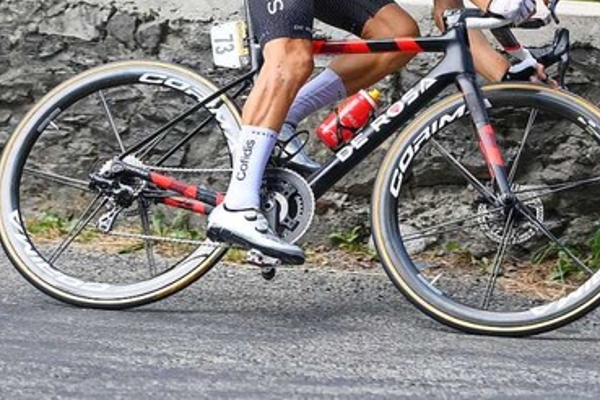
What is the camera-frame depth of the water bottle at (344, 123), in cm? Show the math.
Edge pixels: (323, 143), (379, 90)
Physical size across the view ≈ 24.1 cm
Apparent size = √((379 − 323)² + (143 − 90)²) = 77 px
Focal length ≈ 3270 px
Distance = focal length × physical size ÷ apparent size = 3270 × 24.1 ÷ 77 = 1023.5 cm
